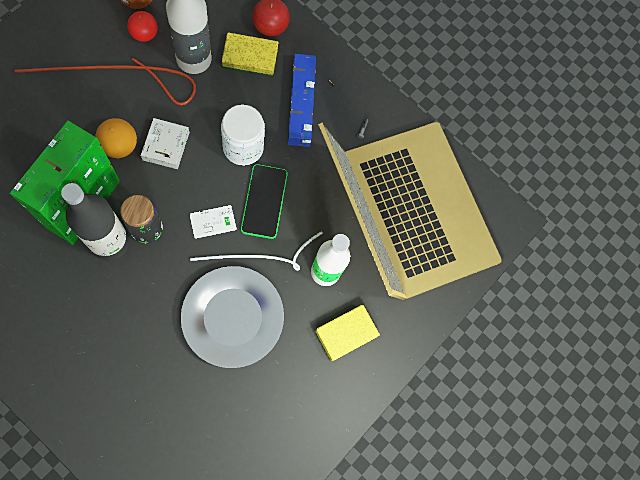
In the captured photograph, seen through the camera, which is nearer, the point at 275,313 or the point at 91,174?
the point at 91,174

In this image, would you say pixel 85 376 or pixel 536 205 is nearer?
pixel 85 376

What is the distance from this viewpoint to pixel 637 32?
8.374 ft

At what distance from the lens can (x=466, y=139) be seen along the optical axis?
2.356 meters

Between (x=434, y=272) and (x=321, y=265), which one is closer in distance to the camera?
(x=321, y=265)

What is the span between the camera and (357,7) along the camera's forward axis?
96.48 inches

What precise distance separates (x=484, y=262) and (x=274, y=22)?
0.675 m

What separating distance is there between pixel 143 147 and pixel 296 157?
0.315 meters

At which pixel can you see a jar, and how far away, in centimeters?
(243, 134), 127.6 centimeters

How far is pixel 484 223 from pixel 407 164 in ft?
0.673

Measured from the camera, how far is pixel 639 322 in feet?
7.362

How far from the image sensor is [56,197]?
1.126m

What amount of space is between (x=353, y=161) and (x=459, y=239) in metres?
0.277

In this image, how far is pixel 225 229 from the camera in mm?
1348

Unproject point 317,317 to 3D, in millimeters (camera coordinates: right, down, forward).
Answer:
(-5, 155, 1321)

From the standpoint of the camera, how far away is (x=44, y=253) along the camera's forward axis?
4.257 feet

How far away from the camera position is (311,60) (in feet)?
4.671

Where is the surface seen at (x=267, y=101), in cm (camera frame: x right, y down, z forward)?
(-11.4, -30.0, 143.3)
